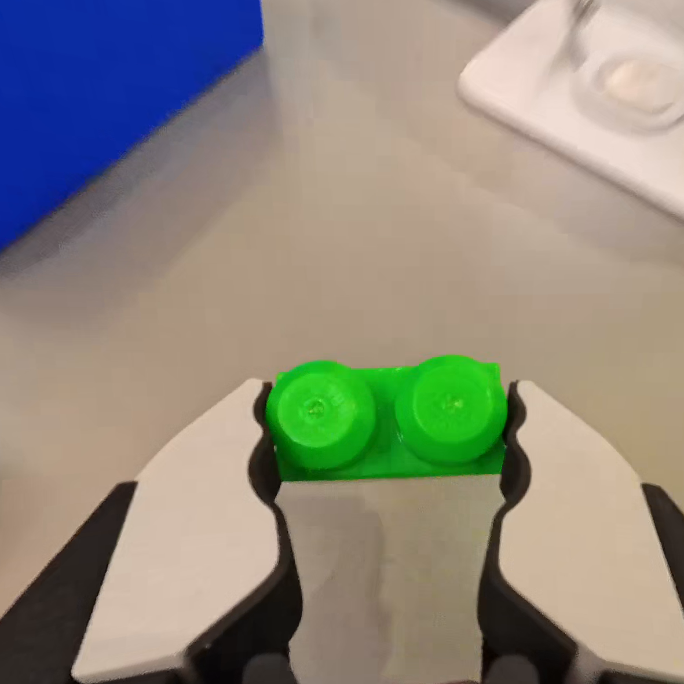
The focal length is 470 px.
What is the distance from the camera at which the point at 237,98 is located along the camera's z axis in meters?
0.39

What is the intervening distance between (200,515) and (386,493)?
159 millimetres

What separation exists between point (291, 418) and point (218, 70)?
0.35m

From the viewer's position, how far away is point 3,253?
0.32 metres

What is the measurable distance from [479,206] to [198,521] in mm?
296

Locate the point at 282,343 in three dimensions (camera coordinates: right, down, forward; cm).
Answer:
(-3.2, 0.3, 27.5)

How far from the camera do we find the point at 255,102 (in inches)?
15.04

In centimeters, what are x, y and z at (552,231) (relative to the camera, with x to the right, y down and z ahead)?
(14.0, -7.0, 30.9)

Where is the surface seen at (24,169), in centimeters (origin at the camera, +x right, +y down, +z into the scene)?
(-17.5, -9.1, 30.5)

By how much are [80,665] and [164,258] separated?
277 mm

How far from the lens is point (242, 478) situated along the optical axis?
0.09 meters

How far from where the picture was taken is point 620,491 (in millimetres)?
79

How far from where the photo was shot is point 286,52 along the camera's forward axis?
16.18 inches

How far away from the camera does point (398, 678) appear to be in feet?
0.59

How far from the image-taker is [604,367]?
255 mm

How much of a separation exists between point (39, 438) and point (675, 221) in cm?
40.5

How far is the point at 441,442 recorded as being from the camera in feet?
0.34
